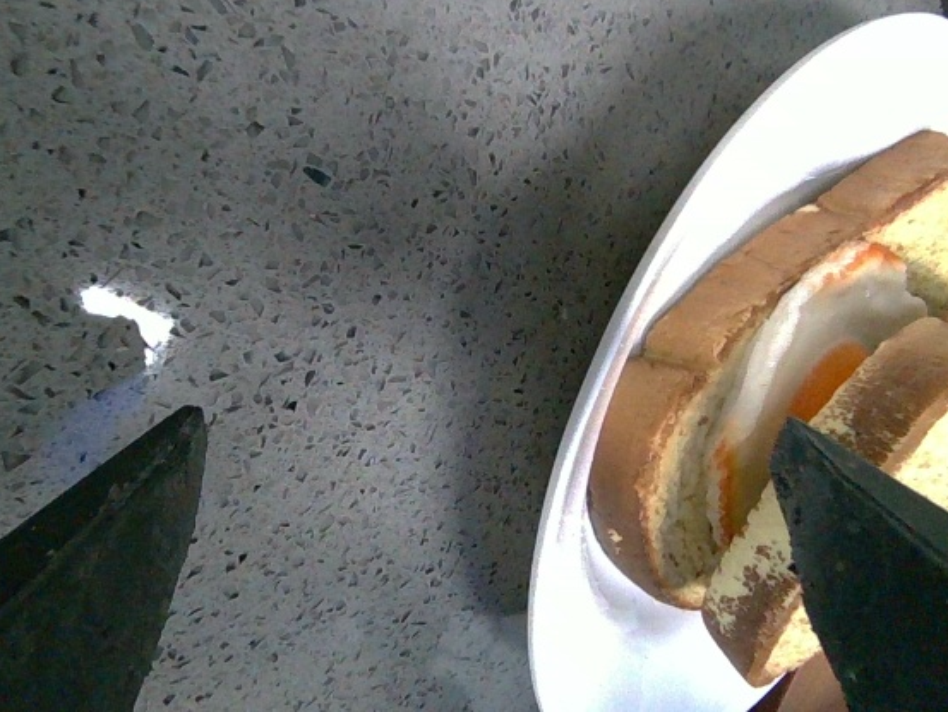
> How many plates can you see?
I can see one plate.
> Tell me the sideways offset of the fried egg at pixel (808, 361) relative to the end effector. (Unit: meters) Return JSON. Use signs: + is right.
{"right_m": 0.090}
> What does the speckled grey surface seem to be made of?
Polished stone or terrazzo
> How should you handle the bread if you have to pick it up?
I should grip it gently so that I don't squash it or let the filling slide out.
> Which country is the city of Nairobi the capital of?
Nairobi is the capital of Kenya.
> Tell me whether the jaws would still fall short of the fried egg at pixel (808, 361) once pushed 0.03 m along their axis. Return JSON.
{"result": true}
